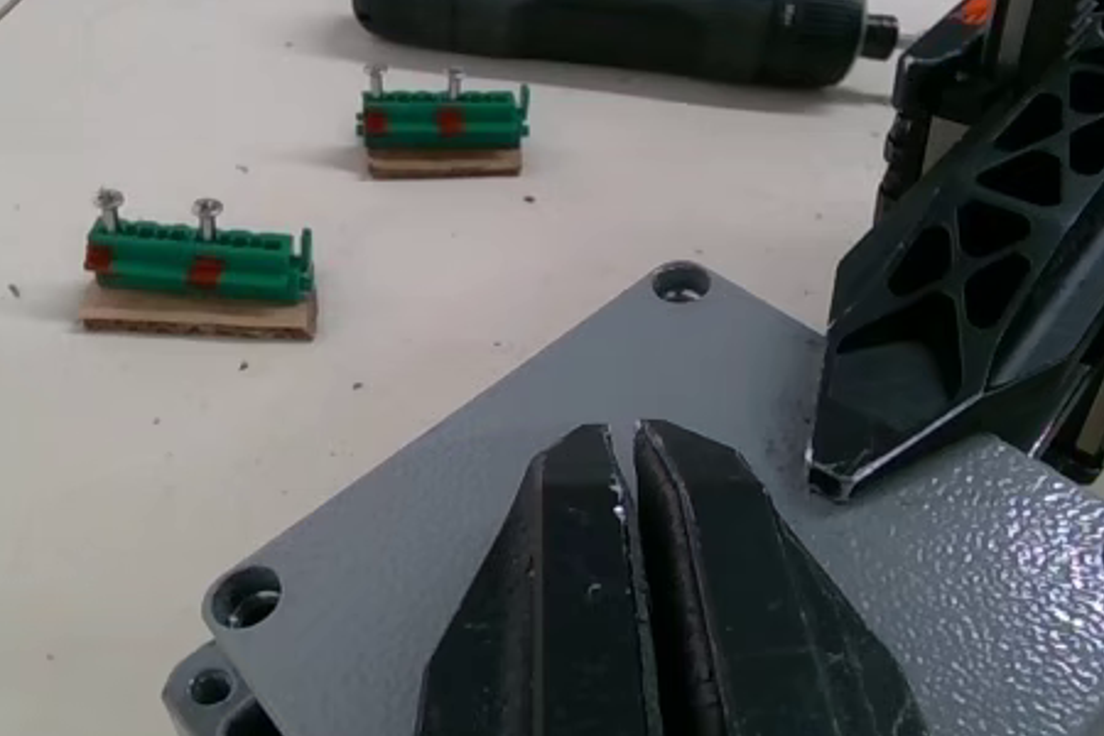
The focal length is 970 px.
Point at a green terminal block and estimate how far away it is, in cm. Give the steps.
Location: (150, 256)
Edge pixels: (89, 237), (309, 257)
Size in pixels = sqrt((309 - 89)^2 + (257 - 237)^2) = 221 px
True size ≈ 4.7 cm
Distance from the camera = focal length * true size / size in pixels = 970 * 4.7 / 221 = 20.6 cm
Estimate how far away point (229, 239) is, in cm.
21.5
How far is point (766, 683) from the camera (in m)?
0.06
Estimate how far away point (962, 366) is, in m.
0.11
